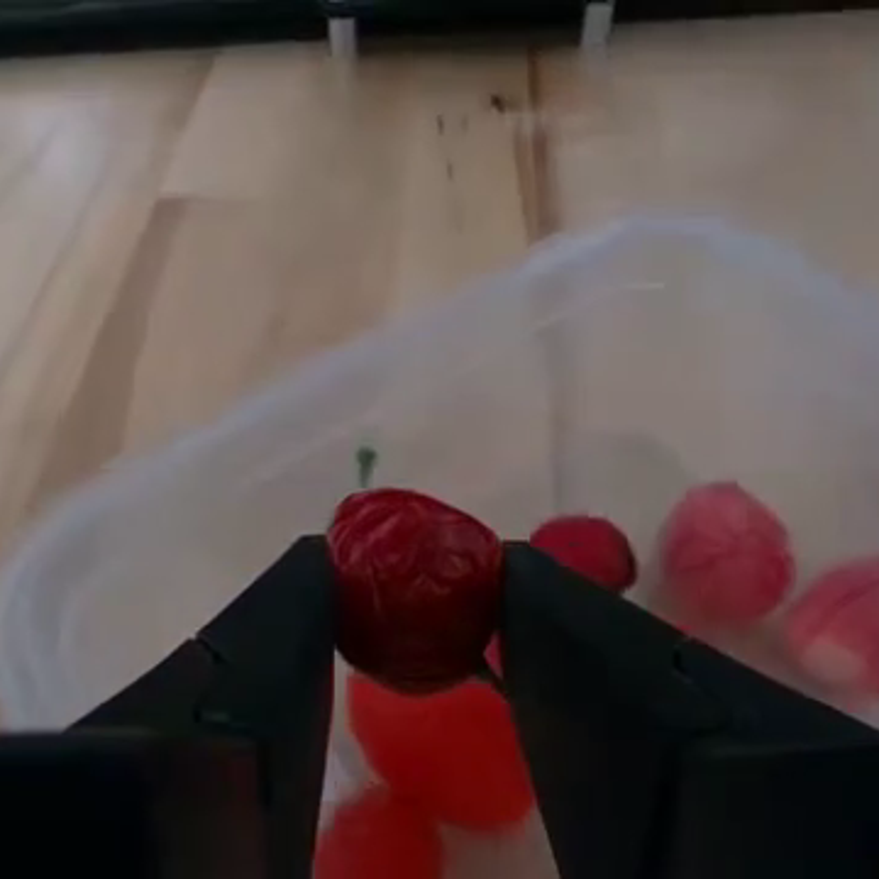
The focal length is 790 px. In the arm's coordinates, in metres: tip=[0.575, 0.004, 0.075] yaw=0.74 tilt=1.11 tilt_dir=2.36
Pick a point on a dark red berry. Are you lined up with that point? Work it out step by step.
Dark red berry: at (413, 587)
Where the gripper would land if lowered vertically: (413, 584)
Error right in the image ~ 0.000 m
Error up in the image ~ -0.008 m
Image right, in the arm's axes = (cos(yaw), sin(yaw)) = (cos(0.74), sin(0.74)) = (0.738, 0.674)
Image up, in the arm's axes = (-sin(yaw), cos(yaw)) = (-0.674, 0.738)
Move = error right * image right + error up * image up = 0.000 * (0.738, 0.674) + (-0.008) * (-0.674, 0.738) = (0.005, -0.006) m
Goal = tip + move = (0.575, 0.004) + (0.005, -0.006) = (0.580, -0.002) m
Length of the move = sqrt(0.005**2 + (-0.006)**2) = 0.008 m
Lined up (within 0.02 m)? 0.008 < 0.02, so yes
